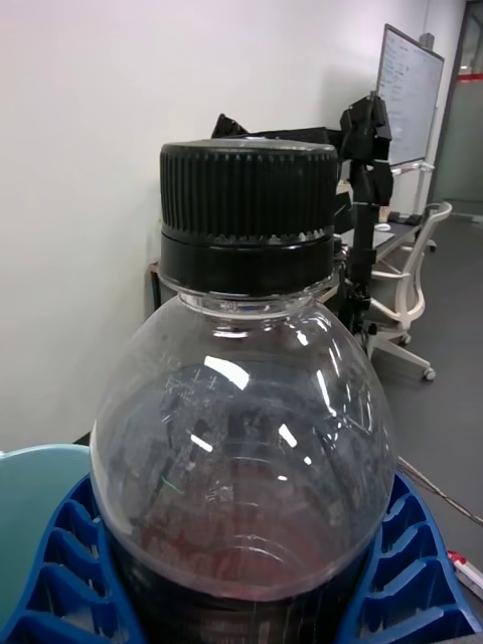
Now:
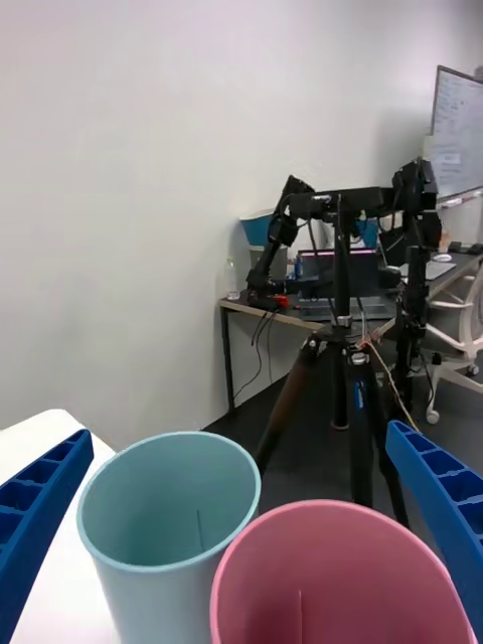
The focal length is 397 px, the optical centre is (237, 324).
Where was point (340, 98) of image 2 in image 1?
[285, 48]
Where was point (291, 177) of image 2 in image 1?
[222, 116]
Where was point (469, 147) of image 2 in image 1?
[410, 116]
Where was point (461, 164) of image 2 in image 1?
[403, 133]
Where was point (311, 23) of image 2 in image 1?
out of view
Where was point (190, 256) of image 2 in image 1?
[116, 214]
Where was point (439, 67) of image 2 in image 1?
[386, 26]
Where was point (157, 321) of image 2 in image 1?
[78, 287]
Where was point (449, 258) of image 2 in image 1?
[388, 227]
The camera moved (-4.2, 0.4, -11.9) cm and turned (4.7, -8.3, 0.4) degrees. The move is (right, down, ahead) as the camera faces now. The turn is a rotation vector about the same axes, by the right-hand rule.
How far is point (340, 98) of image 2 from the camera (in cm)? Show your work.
In image 1: (285, 48)
Lens distortion: too large to triangulate
Depth by eye ≈ 230.2 cm
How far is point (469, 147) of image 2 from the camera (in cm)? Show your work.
In image 1: (410, 116)
Lens distortion: small
Without the rotation = (410, 116) rotated by (-4.7, 8.3, -0.4) degrees = (473, 141)
Shift in y = 141 - 147 = -6 px, too small to triangulate
Depth by eye ≈ 337.5 cm
